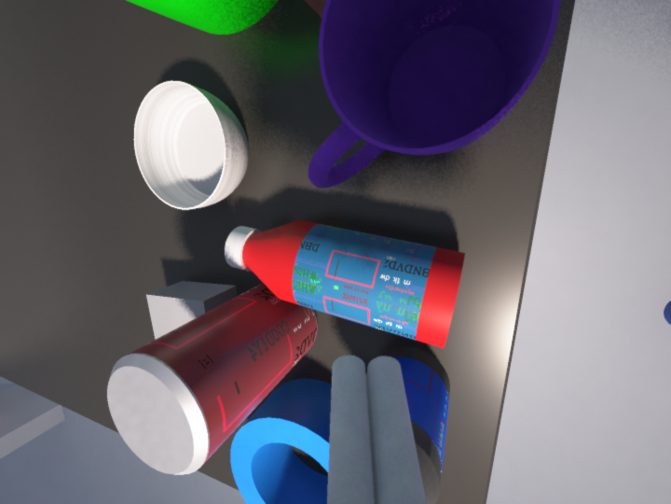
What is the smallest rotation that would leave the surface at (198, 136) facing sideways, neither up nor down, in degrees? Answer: approx. 90 degrees
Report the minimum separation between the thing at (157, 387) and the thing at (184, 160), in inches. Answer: approx. 2.7 inches
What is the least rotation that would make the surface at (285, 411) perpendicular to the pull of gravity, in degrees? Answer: approx. 90 degrees
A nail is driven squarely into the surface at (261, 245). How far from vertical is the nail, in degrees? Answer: approx. 42 degrees
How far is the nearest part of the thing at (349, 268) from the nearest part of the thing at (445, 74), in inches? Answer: approx. 1.1 inches
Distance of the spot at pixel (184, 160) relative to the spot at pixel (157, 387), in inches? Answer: approx. 7.2 inches
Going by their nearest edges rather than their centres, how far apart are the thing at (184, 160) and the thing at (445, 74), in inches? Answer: approx. 2.9 inches
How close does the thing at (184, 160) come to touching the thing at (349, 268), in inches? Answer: approx. 1.0 inches
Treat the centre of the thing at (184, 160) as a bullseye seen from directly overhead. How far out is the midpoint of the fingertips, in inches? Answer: approx. 7.2 inches
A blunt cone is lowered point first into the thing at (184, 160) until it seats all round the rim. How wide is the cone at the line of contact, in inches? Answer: approx. 3.2 inches
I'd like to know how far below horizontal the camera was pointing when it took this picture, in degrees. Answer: approx. 64 degrees
